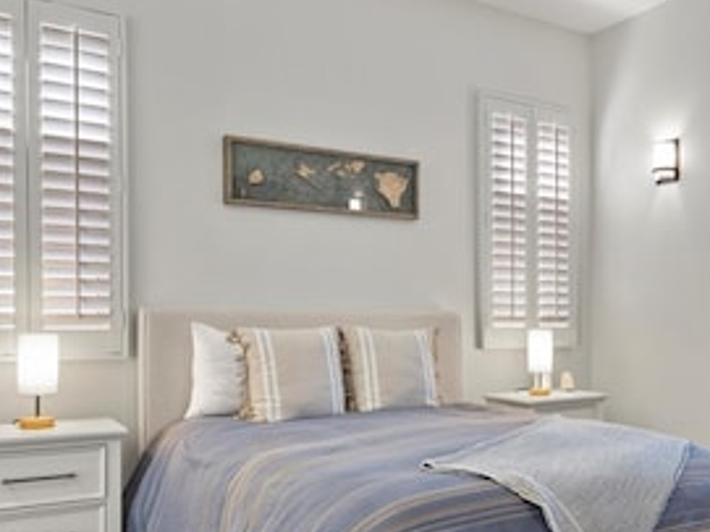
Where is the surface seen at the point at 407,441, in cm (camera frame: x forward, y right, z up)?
(260, 19, -62)

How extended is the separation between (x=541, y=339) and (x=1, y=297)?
2.83 metres

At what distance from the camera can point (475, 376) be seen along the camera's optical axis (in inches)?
184

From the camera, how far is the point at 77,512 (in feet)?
10.2

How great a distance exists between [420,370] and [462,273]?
1078 mm

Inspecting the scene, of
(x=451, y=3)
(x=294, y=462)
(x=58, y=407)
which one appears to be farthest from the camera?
(x=451, y=3)

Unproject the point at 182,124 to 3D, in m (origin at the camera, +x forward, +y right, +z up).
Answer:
(3.95, -0.81, 0.67)

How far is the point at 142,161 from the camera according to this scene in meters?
3.84

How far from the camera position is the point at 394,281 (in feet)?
14.5

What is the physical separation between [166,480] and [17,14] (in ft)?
6.93

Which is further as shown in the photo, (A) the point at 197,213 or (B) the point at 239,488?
(A) the point at 197,213

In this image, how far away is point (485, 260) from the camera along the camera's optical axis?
4.67m

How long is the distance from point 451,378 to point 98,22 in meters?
2.48

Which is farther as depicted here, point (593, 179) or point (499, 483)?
point (593, 179)

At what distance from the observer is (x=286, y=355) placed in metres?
3.47

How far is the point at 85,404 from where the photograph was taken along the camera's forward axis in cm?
363

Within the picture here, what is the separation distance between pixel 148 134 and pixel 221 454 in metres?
1.76

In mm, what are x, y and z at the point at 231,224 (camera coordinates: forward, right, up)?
(4035, -593, 198)

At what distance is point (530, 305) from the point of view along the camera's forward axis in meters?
4.83

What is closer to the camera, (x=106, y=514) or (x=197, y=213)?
(x=106, y=514)

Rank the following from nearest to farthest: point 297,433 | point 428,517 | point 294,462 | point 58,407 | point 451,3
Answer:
point 428,517
point 294,462
point 297,433
point 58,407
point 451,3

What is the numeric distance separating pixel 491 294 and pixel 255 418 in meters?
1.91

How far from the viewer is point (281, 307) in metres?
4.10
